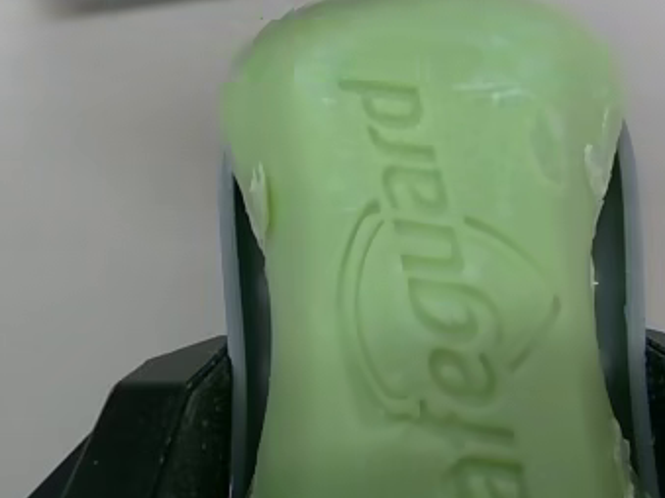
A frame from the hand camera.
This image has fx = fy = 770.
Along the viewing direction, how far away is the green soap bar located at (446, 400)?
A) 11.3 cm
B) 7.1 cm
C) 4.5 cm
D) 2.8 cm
B
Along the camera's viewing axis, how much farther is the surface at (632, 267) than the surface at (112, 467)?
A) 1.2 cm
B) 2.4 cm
B
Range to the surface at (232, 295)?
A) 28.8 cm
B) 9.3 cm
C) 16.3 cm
B
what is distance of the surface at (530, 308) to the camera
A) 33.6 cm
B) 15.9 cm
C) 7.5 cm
C
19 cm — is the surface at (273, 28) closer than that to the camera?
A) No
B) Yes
B
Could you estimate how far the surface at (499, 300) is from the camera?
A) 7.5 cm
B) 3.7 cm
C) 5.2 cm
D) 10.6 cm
A
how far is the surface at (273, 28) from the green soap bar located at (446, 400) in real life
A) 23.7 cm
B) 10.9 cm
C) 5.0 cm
C
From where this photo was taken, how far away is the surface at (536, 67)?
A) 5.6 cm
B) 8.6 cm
B
